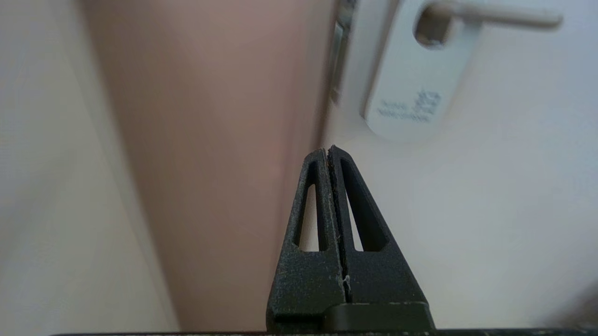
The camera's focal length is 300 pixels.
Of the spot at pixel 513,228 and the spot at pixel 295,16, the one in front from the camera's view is the spot at pixel 295,16.
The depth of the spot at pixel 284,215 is 62.3 cm.
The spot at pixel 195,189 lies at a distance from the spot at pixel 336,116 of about 30.2 cm.
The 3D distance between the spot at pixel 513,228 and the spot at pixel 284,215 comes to 50.0 cm.
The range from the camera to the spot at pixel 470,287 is 80.8 cm.
